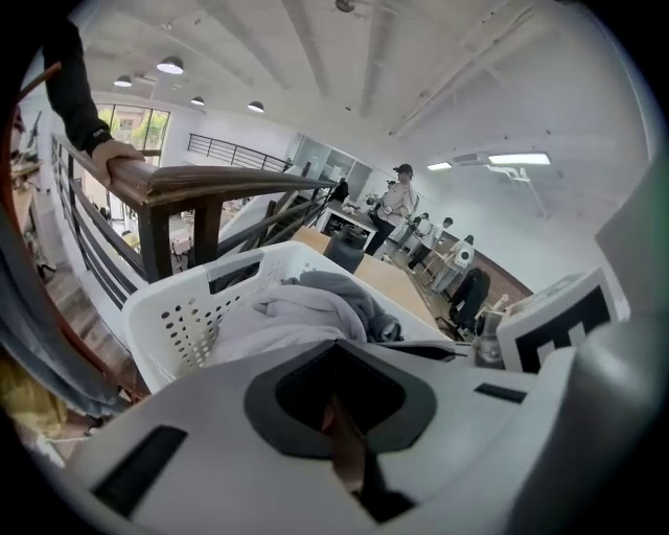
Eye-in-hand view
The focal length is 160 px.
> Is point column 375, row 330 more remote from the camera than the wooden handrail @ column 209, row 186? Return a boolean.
False
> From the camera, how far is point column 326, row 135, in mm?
About 4412 millimeters from the camera.
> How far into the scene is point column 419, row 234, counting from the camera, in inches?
It's 182.0 inches away.
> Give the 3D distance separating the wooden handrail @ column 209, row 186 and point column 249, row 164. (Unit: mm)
Looks like 6526 millimeters.
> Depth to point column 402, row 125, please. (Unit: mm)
Maybe 3304 millimeters.
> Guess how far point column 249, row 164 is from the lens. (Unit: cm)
I'd estimate 487.4 centimeters.
